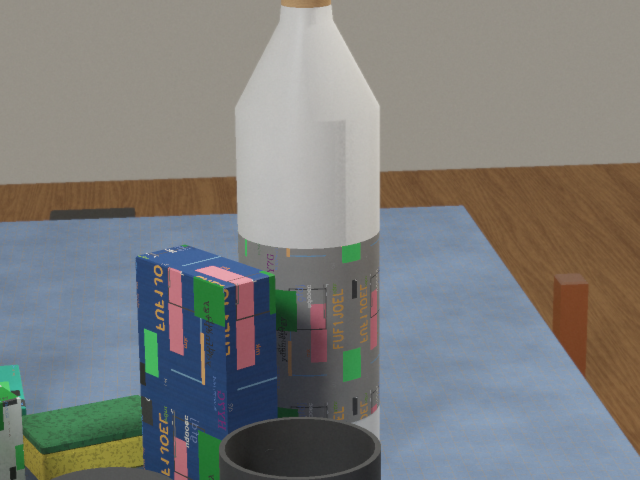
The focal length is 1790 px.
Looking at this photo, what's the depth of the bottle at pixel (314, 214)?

106.6 cm

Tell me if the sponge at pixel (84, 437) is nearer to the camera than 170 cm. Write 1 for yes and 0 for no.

1

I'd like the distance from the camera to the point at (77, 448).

112.4 cm

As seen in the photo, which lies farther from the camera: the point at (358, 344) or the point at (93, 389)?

the point at (93, 389)

